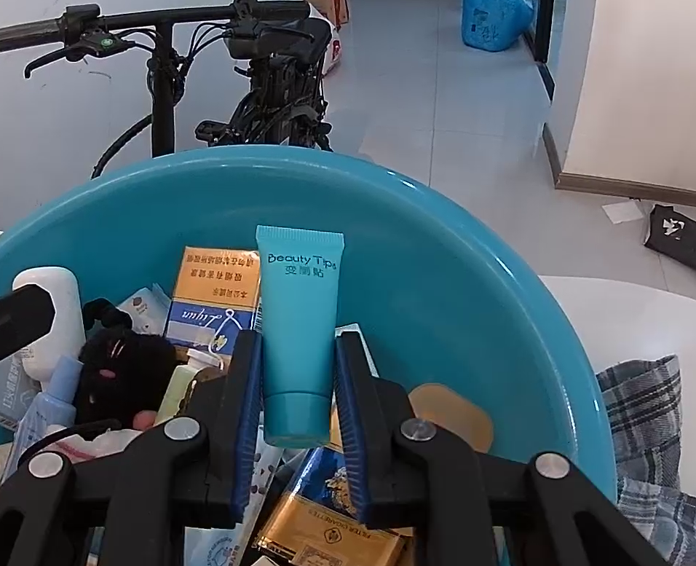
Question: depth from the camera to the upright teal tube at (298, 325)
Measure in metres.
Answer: 0.120 metres.

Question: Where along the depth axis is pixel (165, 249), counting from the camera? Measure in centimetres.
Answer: Roughly 25.9 centimetres from the viewpoint.

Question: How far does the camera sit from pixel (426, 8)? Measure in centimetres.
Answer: I'd say 250.9 centimetres.

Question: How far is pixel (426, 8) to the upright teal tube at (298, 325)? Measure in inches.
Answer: roughly 119.4 inches

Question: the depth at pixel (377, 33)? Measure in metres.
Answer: Maybe 2.279 metres.

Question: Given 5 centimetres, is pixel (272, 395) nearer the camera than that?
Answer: Nope

